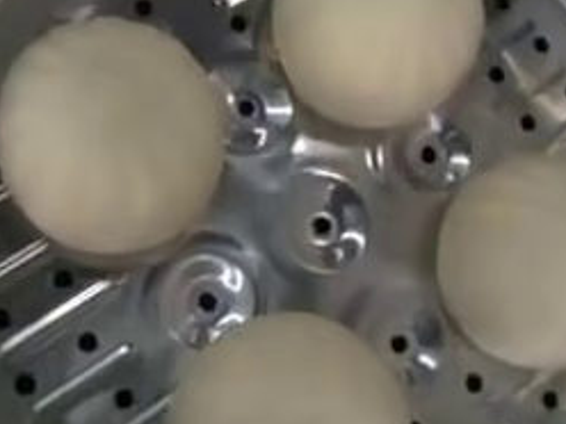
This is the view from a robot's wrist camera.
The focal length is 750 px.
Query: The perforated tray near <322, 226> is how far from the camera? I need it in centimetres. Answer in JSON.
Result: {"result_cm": 27.3}
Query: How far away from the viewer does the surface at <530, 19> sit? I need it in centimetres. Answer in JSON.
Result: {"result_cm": 30.9}
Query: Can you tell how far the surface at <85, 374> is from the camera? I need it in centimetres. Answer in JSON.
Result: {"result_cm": 24.7}
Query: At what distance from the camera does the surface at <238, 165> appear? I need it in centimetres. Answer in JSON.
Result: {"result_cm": 27.1}
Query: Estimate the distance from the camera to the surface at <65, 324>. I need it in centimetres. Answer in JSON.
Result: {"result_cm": 24.9}
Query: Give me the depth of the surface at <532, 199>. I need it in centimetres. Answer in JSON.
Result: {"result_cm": 25.3}
